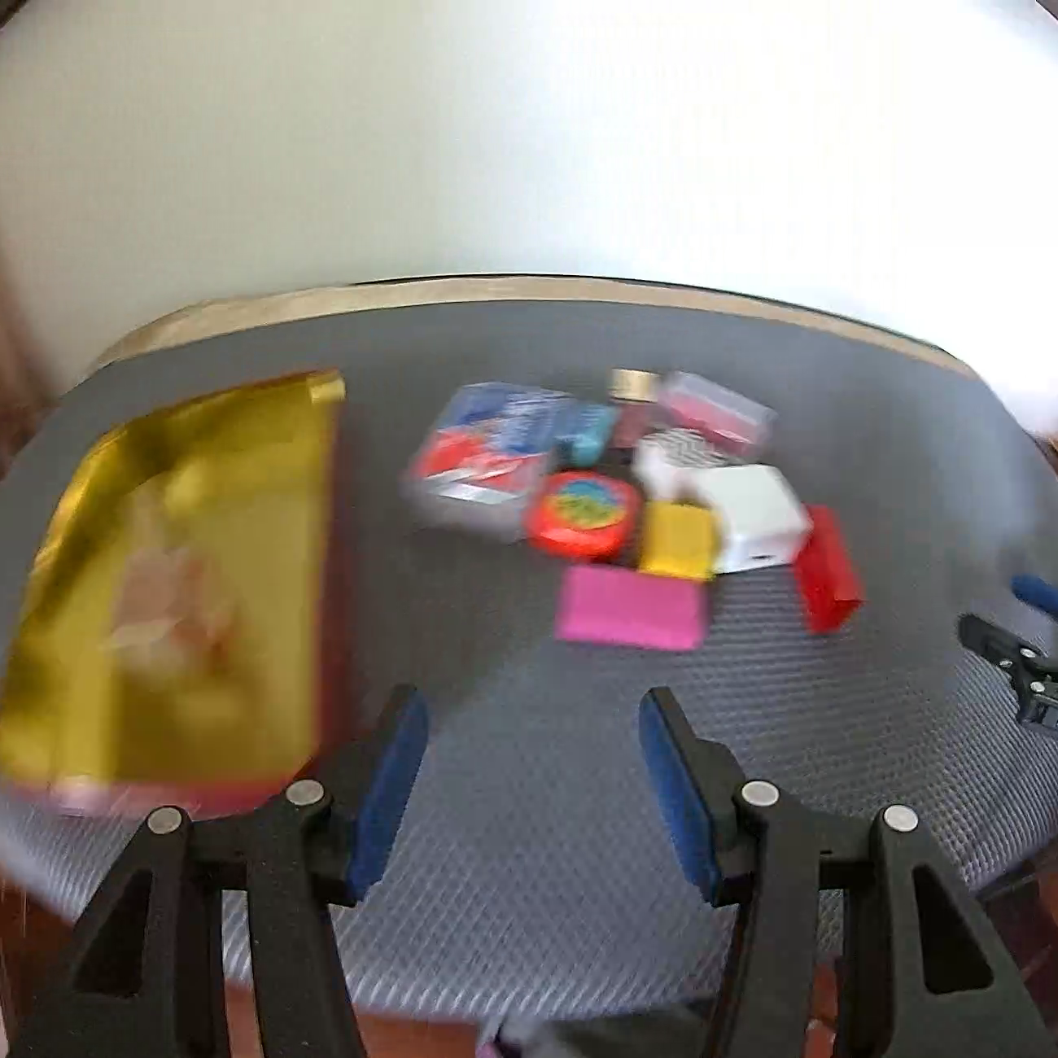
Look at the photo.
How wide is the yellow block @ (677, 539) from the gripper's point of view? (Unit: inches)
Approximately 1.6 in.
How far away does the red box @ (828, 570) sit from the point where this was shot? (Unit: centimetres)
22.9 cm, roughly.
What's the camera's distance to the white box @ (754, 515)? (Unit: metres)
About 0.246 m from the camera.
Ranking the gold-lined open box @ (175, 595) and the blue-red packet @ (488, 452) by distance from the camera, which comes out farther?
The blue-red packet is more distant.
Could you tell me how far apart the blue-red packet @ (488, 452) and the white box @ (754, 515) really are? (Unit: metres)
roughly 0.147 m
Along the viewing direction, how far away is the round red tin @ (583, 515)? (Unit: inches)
10.2 in.
